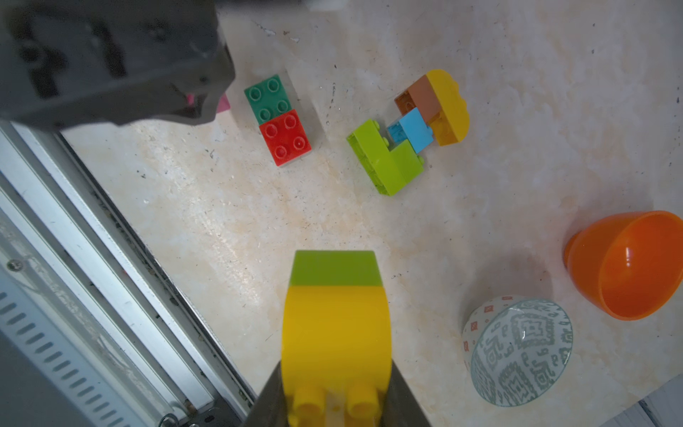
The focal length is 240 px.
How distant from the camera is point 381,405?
0.243 feet

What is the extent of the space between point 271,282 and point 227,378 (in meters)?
0.12

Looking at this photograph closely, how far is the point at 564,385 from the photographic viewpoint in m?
0.33

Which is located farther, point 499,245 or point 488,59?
point 499,245

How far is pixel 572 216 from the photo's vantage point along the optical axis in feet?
0.92

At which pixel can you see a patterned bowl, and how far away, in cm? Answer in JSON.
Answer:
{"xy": [517, 351], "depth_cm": 27.9}

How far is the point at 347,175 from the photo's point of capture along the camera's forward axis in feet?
0.78

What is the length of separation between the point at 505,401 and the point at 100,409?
424 mm

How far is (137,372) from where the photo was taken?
9.70 inches

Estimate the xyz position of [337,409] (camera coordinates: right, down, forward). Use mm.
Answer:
(0, 53, 75)

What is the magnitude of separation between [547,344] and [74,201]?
1.584ft

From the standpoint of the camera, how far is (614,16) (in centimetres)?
24.2

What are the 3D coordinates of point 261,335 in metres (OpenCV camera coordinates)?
(-0.082, 0.110, 0.260)

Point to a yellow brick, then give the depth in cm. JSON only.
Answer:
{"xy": [337, 332], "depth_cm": 7.2}

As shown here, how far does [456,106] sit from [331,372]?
221mm

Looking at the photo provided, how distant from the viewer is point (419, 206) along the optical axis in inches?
9.97

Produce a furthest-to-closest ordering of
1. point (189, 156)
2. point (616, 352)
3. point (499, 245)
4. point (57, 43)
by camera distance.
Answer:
1. point (616, 352)
2. point (499, 245)
3. point (189, 156)
4. point (57, 43)

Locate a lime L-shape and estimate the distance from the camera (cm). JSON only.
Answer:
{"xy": [384, 159], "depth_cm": 20.9}

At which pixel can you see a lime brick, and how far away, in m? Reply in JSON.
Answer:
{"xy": [334, 267], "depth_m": 0.089}

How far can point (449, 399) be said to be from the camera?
1.015 ft
